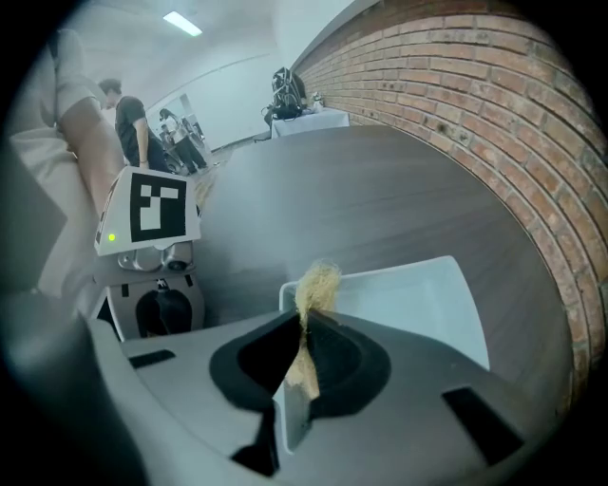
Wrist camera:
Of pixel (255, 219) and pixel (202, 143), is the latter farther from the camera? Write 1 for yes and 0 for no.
1
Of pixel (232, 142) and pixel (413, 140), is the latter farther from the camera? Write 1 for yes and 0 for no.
0
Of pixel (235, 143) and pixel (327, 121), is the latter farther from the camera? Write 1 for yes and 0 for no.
0
